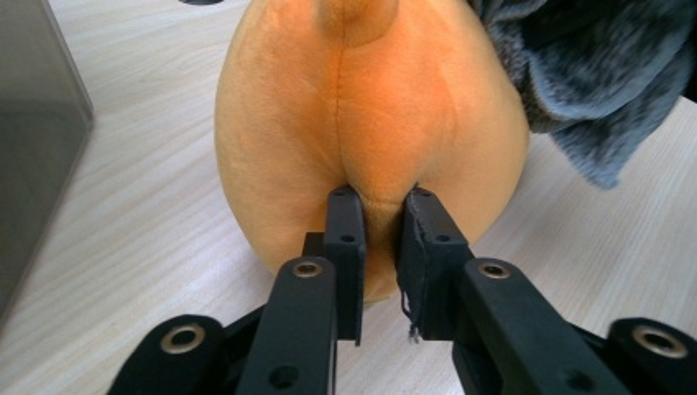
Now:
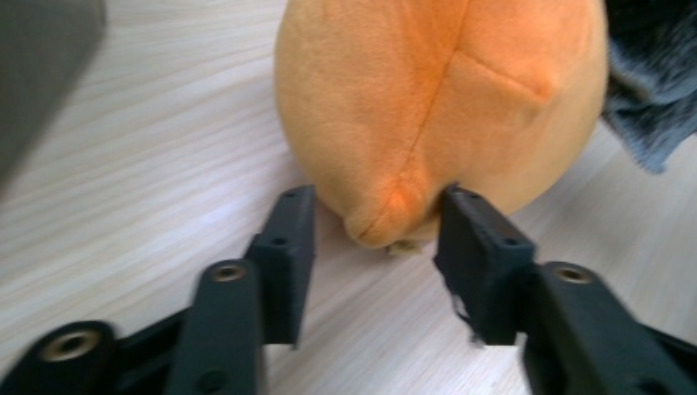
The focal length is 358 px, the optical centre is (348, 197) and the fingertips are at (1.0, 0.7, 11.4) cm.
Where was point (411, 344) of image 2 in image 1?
[389, 379]
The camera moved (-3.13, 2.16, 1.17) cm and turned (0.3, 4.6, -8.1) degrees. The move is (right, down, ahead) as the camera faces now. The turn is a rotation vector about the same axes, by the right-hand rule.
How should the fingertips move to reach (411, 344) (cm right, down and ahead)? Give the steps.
Match in image 1: (389, 379)
Lens distortion: small
Corrected for the turn = (389, 379) rotated by (-0.3, -4.6, 8.1) degrees = (334, 383)
Parallax in x = 334 - 411 = -77 px
Pixels from centre = 334 - 348 = -14 px
Depth = (focal length * move right - pixels from centre * move ahead) / parallax = (358 * (-3.13) - (-14) * 1.17) / (-77) = (-1120.54 - (-16.38)) / (-77) = -1104.16 / (-77) = 14.3 cm
Right of the camera = (x - centre x) * depth / focal length = (411 - 348) * 14.3 / 358 = 2.5 cm
Down from the camera = (y - centre y) * depth / focal length = (344 - 197) * 14.3 / 358 = 5.9 cm
Offset = (right, down, depth) - fingertips = (2.5, 5.9, 14.3) - (1.0, 0.7, 11.4) = (1.5, 5.2, 2.9) cm
Is that point where the fingertips would close? no
